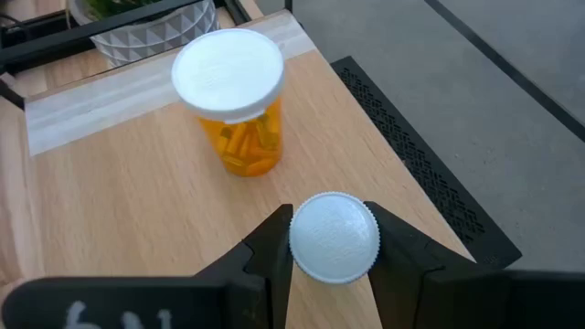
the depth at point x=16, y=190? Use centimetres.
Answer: Roughly 32.3 cm
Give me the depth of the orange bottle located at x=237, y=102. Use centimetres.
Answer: Roughly 10.8 cm
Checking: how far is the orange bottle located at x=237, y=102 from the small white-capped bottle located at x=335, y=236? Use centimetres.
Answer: Roughly 6.0 cm
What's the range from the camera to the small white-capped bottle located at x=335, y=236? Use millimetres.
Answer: Roughly 80 mm
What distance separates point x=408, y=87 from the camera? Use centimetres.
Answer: Roughly 144.4 cm
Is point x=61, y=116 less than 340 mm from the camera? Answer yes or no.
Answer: Yes
